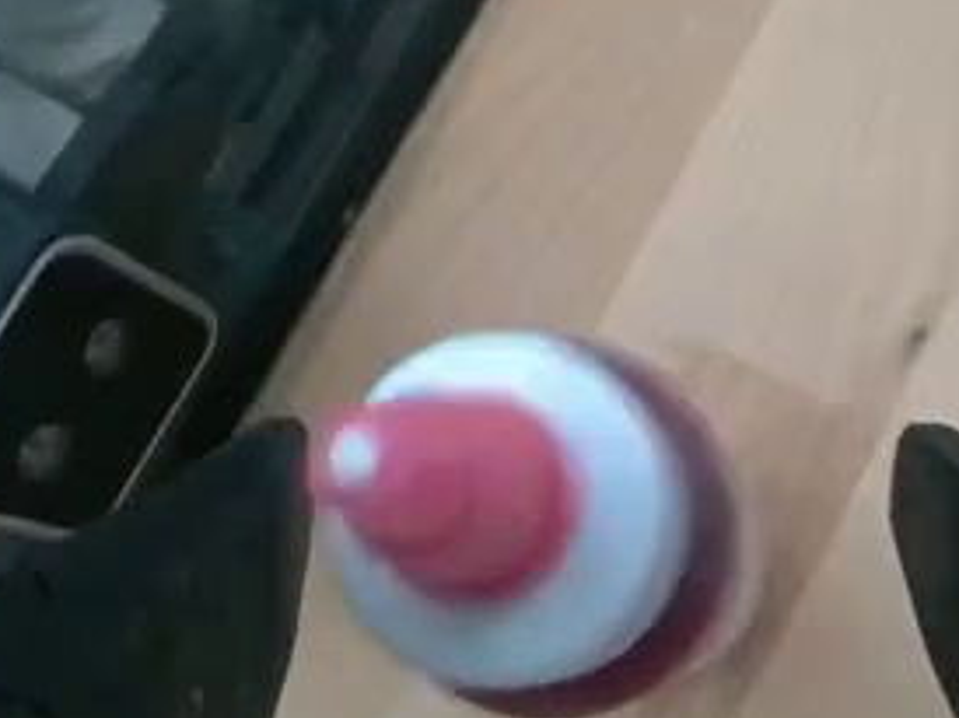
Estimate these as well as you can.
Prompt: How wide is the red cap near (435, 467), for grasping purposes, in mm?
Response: 21 mm

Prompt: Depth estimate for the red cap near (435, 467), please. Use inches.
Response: 3.5 in

